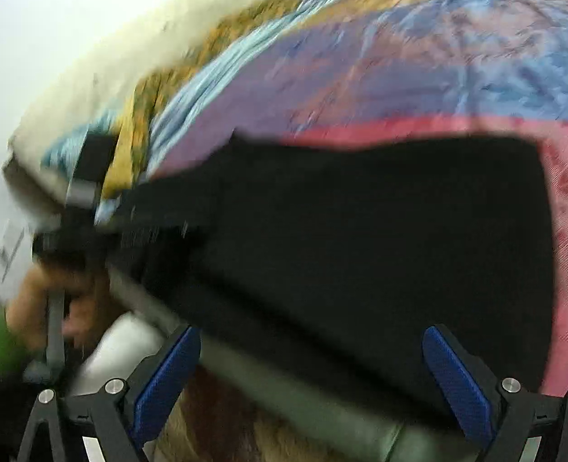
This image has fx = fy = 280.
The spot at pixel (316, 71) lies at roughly 47.2 cm from the camera.
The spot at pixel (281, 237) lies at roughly 21.4 cm from the camera.
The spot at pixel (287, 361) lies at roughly 14.9 cm from the camera.
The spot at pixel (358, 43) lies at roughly 47.5 cm from the camera.
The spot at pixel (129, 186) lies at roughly 63.4 cm from the camera.
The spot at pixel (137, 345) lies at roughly 36.8 cm from the camera.
